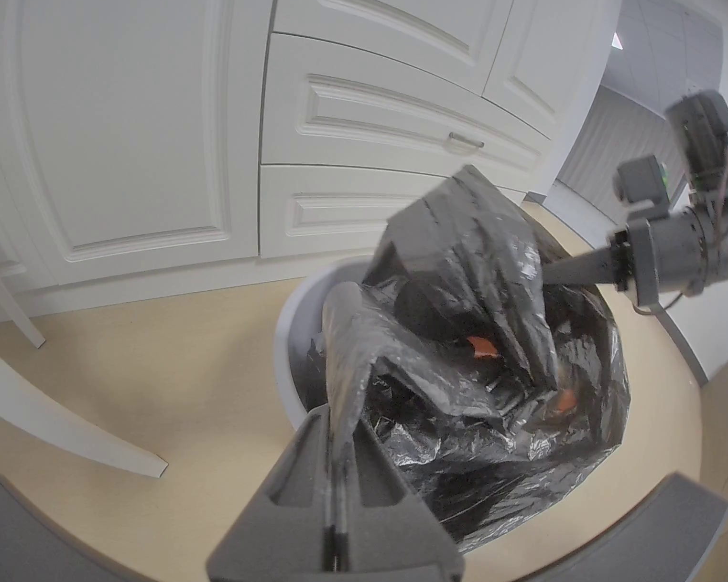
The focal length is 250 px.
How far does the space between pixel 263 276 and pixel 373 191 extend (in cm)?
28.3

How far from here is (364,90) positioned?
0.302 metres

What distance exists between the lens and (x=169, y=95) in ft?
0.624

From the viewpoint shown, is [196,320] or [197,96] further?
[196,320]

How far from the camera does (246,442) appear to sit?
296 millimetres

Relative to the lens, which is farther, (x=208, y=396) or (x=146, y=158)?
(x=208, y=396)

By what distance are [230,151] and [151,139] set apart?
0.359 feet

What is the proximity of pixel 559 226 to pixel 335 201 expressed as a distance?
2.037 m

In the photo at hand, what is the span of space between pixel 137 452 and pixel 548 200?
2923 mm

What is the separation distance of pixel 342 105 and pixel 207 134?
19.5cm

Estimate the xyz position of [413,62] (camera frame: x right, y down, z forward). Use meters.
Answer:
(0.086, -0.349, 0.294)

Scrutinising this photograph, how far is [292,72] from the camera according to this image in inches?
9.57

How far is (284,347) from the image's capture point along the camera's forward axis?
16.6cm

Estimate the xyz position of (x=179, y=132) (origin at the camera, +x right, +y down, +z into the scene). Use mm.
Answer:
(-232, -205, 228)

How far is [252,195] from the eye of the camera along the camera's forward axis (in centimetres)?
34.5

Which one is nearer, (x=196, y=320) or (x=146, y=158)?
(x=146, y=158)

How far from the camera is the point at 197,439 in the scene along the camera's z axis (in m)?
0.273

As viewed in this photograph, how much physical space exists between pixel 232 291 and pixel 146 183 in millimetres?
270

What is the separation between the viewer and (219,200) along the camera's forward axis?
0.324m

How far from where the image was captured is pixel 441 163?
18.40 inches

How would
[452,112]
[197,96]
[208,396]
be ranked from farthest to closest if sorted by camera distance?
[452,112]
[208,396]
[197,96]

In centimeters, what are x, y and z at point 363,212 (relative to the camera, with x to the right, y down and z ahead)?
(0.1, -15.5, 47.3)

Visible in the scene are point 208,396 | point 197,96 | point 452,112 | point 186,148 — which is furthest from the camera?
point 452,112
